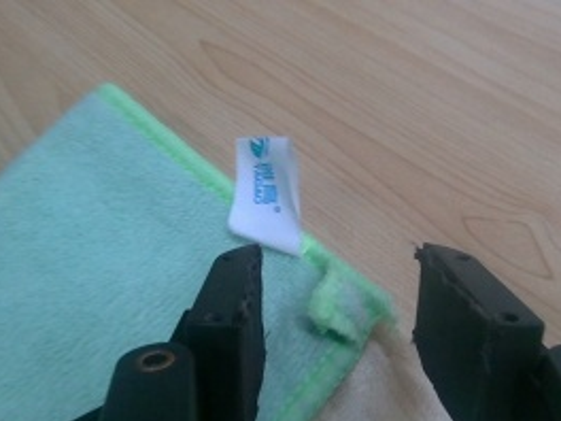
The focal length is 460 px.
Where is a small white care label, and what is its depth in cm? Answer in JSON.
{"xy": [266, 215], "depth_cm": 14.6}
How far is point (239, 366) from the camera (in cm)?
7.4
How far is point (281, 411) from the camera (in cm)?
12.3
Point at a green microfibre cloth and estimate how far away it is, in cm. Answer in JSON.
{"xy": [49, 281], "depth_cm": 14.3}
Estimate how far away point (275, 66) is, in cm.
18.0
